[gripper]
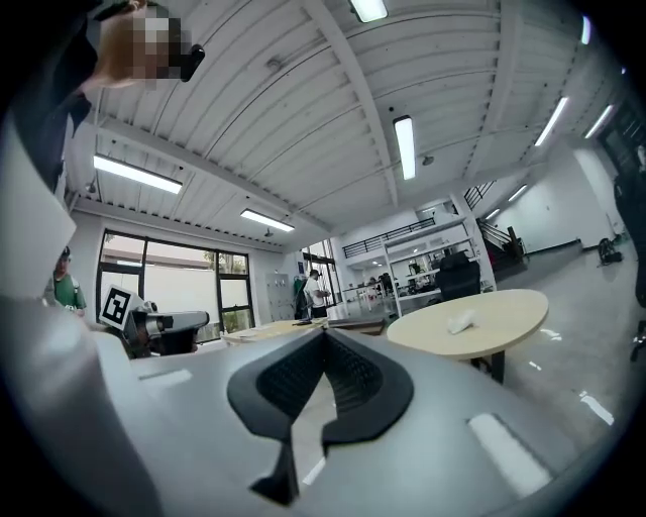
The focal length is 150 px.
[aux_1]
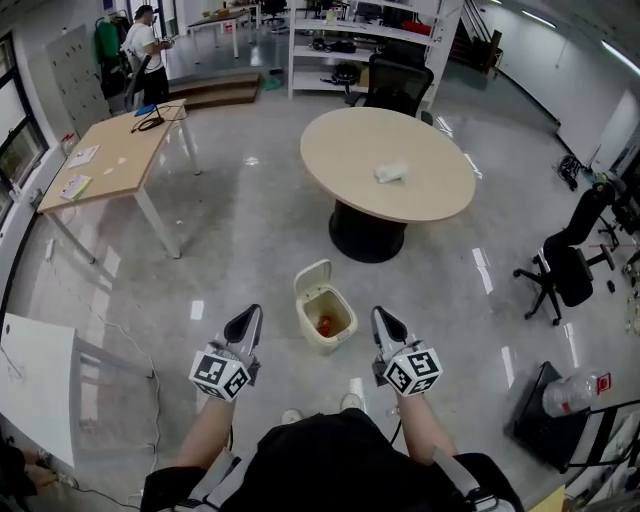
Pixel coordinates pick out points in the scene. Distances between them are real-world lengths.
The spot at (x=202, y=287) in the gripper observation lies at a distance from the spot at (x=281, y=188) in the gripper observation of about 9.3 feet.
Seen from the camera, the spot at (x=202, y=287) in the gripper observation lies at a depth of 9.4 feet.
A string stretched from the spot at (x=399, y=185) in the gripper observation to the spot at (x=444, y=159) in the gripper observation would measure 3.5 feet.
